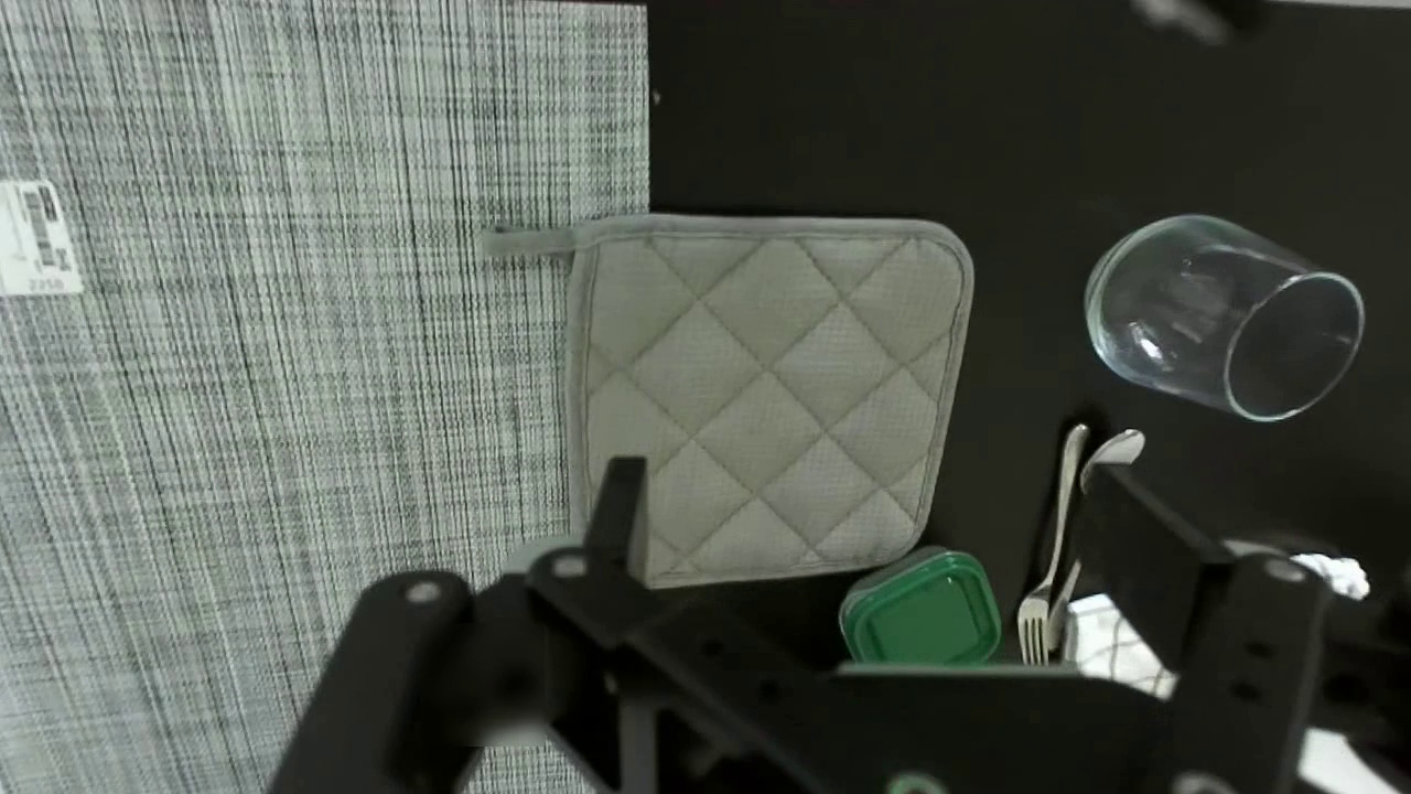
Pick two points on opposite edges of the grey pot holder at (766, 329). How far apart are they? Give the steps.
True size ≈ 20.6 cm
Edges: (567, 408), (956, 376)
Size in the image = √((956 − 567)² + (408 − 376)²) = 390 px
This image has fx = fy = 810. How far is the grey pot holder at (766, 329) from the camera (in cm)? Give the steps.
Depth = focal length × true size / size in the image = 810 × 20.6 / 390 = 42.8 cm
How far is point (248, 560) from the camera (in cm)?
39.4
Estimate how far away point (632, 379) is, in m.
0.393
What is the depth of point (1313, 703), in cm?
8.5
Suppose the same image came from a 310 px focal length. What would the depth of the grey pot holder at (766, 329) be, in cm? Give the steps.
Depth = focal length × true size / size in the image = 310 × 20.6 / 390 = 16.4 cm
